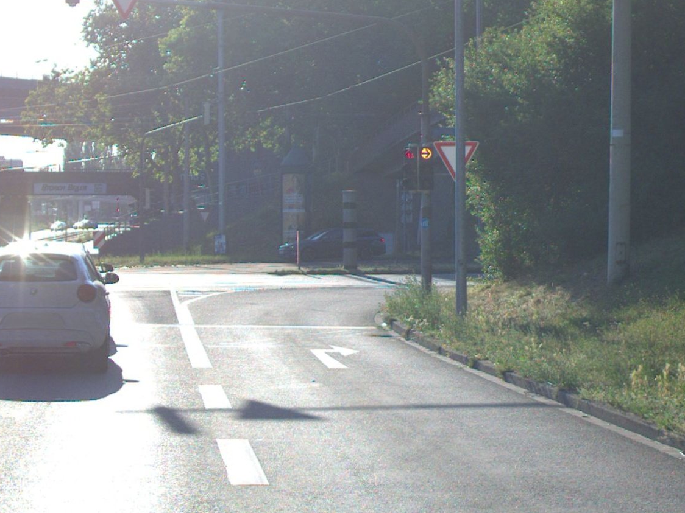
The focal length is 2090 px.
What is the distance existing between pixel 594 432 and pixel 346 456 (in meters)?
2.92

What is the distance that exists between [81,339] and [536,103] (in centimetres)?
1894

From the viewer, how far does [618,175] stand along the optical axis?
3865 cm

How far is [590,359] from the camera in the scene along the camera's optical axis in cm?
2464

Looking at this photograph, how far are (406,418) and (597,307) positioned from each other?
14.7 m

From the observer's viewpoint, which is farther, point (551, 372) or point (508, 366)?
point (508, 366)

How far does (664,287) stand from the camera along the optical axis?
31736 millimetres

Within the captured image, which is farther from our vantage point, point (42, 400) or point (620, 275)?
point (620, 275)

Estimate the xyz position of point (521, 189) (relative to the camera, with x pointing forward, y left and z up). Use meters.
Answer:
(41.14, -3.54, 1.31)

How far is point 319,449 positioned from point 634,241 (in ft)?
61.5

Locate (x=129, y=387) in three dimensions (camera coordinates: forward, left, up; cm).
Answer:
(2137, 218, -133)

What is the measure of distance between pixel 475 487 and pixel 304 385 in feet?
29.1

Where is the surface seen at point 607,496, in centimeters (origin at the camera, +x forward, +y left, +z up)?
(1297, -165, -148)

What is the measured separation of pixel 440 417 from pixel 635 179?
51.8 feet

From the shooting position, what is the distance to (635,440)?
1660 cm

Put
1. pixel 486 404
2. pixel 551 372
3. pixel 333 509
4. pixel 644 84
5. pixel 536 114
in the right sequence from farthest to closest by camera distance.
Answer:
pixel 536 114 → pixel 644 84 → pixel 551 372 → pixel 486 404 → pixel 333 509

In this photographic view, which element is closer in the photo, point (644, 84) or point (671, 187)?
point (644, 84)

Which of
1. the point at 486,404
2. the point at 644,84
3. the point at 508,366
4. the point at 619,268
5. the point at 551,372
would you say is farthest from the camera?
the point at 619,268

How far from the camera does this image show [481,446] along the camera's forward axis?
1595 centimetres

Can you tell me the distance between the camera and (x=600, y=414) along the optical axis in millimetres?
19262

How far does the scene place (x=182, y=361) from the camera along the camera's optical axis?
25800 millimetres

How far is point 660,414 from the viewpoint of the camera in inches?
698

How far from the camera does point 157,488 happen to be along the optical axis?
1297 centimetres
